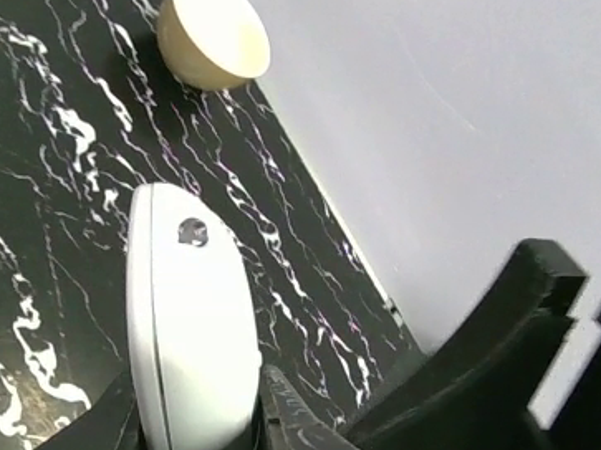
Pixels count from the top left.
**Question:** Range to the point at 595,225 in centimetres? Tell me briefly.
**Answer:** It's 68 centimeters away.

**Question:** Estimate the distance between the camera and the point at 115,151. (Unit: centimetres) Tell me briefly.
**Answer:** I'd estimate 54 centimeters.

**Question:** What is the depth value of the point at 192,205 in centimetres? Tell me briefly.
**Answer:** 11 centimeters.

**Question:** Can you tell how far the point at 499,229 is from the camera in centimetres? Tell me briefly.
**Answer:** 72 centimeters, roughly.

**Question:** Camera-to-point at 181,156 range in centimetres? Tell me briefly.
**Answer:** That's 59 centimeters.

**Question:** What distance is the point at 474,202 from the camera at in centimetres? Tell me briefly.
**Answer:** Approximately 73 centimeters.

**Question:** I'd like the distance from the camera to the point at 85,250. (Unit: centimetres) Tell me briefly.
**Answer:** Around 47 centimeters.

